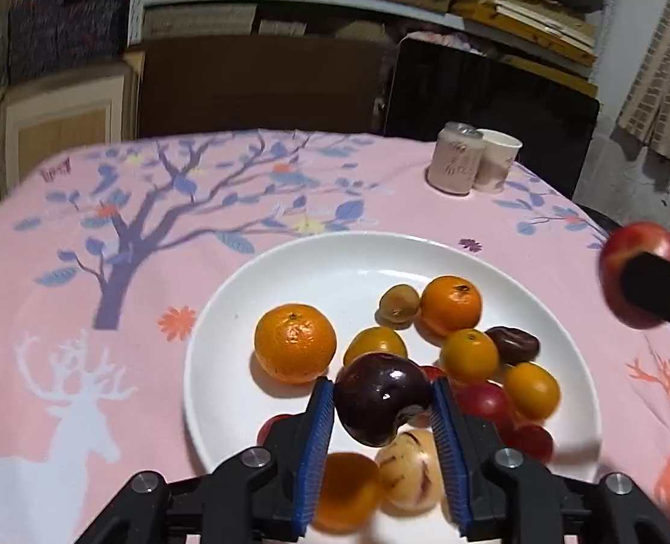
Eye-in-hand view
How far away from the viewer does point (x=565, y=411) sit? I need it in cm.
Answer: Close to 20 cm.
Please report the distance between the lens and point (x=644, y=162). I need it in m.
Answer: Maybe 1.14 m.
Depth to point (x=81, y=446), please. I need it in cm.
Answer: The depth is 16 cm.
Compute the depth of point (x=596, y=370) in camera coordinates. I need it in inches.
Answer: Close to 10 in.
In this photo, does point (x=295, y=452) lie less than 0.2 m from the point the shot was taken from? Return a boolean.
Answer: True
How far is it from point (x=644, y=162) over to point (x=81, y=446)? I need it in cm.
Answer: They're about 186 cm apart.
